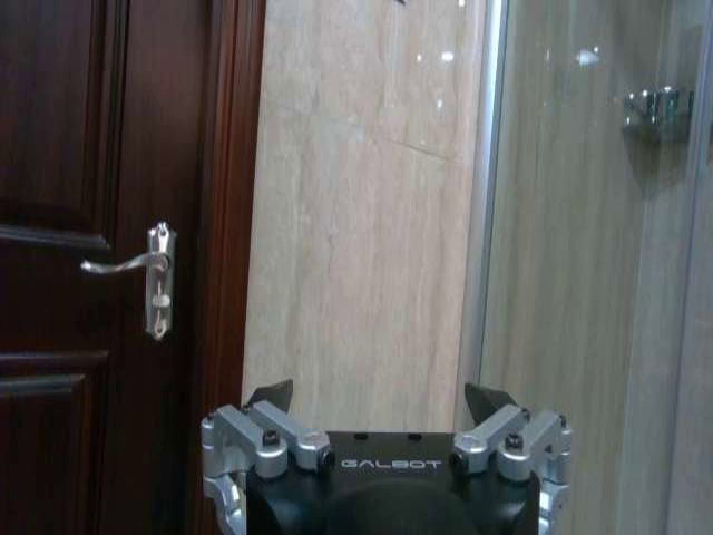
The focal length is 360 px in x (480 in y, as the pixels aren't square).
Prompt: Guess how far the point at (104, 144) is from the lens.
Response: 57.2 centimetres

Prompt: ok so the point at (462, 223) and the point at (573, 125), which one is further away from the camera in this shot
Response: the point at (462, 223)

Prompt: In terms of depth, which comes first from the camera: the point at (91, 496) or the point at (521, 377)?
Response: the point at (91, 496)

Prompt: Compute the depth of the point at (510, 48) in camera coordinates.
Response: 81.0 centimetres

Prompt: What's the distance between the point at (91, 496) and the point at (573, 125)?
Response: 96.9 centimetres

